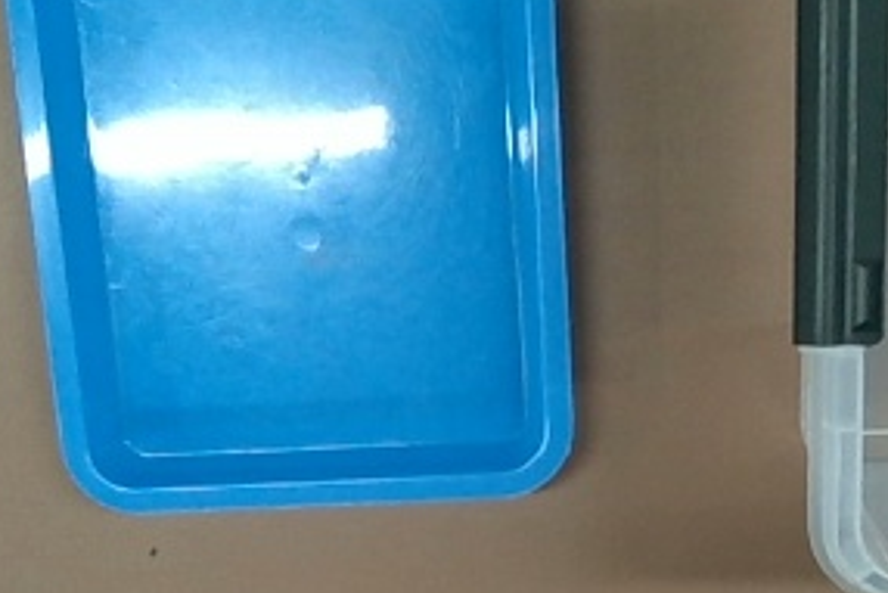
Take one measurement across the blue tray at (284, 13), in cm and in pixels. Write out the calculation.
Physical span ~ 26.3 cm
Edge pixels: (25, 169), (556, 142)
Apparent span = sqrt((556 - 25)**2 + (169 - 142)**2) = 532 px
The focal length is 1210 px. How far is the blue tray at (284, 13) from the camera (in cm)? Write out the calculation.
Depth = focal length * physical span / apparent span = 1210 * 26.3 / 532 = 59.8 cm
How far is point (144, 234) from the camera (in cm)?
62.2
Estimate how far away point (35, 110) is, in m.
0.589
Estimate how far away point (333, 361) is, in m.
0.633
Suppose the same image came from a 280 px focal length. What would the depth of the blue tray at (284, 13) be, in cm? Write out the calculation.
Depth = focal length * physical span / apparent span = 280 * 26.3 / 532 = 13.8 cm
